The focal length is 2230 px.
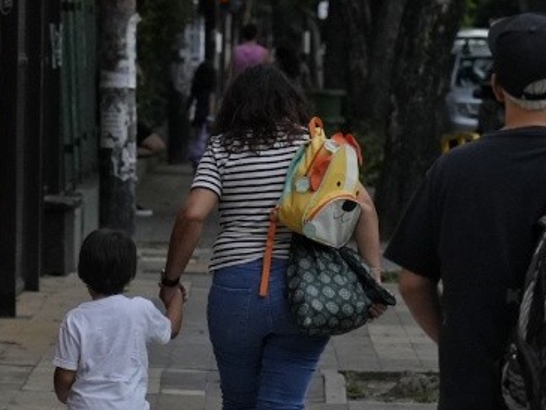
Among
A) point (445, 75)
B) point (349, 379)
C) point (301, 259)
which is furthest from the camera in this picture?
point (445, 75)

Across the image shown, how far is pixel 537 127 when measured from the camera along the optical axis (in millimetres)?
5044

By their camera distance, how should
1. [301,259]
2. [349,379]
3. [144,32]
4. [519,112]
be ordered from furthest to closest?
1. [144,32]
2. [349,379]
3. [301,259]
4. [519,112]

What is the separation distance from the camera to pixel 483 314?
4.98m

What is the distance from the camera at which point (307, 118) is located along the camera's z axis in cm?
725

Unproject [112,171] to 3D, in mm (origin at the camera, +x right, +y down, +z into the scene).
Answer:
(-1168, -246, 16323)

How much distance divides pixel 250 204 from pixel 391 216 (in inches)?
521

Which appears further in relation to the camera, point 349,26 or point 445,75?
point 349,26

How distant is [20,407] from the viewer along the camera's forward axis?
10.4m

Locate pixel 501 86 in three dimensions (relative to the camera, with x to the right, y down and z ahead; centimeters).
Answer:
(52, -27, 508)

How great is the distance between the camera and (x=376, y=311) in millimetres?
6978

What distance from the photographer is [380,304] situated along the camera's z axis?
698cm

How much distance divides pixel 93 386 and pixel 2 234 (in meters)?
6.71

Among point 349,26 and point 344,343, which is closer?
point 344,343

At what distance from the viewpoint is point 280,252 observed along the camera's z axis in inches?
276

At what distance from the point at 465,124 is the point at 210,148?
20.1m

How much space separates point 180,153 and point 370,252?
24765 mm

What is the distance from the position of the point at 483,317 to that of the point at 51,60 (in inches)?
452

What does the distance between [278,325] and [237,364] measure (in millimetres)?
220

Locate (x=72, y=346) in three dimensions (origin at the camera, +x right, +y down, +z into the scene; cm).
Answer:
(-63, 44, 699)

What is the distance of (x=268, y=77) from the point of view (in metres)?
7.13

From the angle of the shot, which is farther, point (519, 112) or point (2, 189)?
point (2, 189)

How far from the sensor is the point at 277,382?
23.0ft
